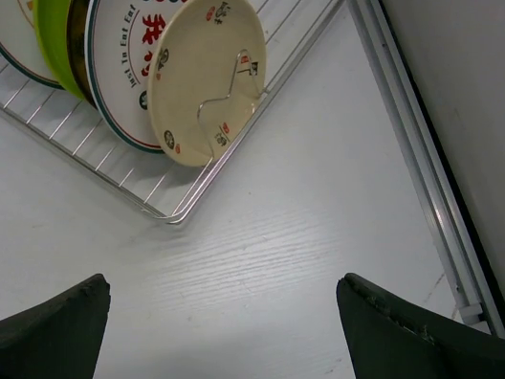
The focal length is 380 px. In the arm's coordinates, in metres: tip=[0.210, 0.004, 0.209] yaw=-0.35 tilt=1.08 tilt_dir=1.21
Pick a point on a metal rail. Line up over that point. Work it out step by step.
Metal rail: at (423, 182)
Going straight down, the gripper lands at: (220, 301)
Offset right in the image: about 0.216 m
Offset up in the image: about 0.122 m
Image right, in the arm's axes = (cos(yaw), sin(yaw)) = (cos(-0.35), sin(-0.35)) = (0.939, -0.343)
Image up, in the arm's axes = (-sin(yaw), cos(yaw)) = (0.343, 0.939)
Move = offset right * image right + offset up * image up = 0.216 * (0.939, -0.343) + 0.122 * (0.343, 0.939) = (0.245, 0.040) m
New position = tip + move = (0.210, 0.004) + (0.245, 0.040) = (0.455, 0.044) m
Length of the move = sqrt(0.245^2 + 0.040^2) = 0.248 m
Lined up to begin with (within 0.02 m)? 0.248 >= 0.02, so no
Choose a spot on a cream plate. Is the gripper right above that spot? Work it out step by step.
Cream plate: at (208, 76)
Going straight down, the gripper lands at: (220, 301)
Offset right in the image: about -0.010 m
Offset up in the image: about 0.192 m
Image right, in the arm's axes = (cos(yaw), sin(yaw)) = (cos(-0.35), sin(-0.35)) = (0.939, -0.343)
Image up, in the arm's axes = (-sin(yaw), cos(yaw)) = (0.343, 0.939)
Move = offset right * image right + offset up * image up = -0.010 * (0.939, -0.343) + 0.192 * (0.343, 0.939) = (0.056, 0.184) m
New position = tip + move = (0.210, 0.004) + (0.056, 0.184) = (0.266, 0.188) m
Length of the move = sqrt(0.056^2 + 0.184^2) = 0.192 m
Lined up (within 0.02 m)? 0.192 >= 0.02, so no
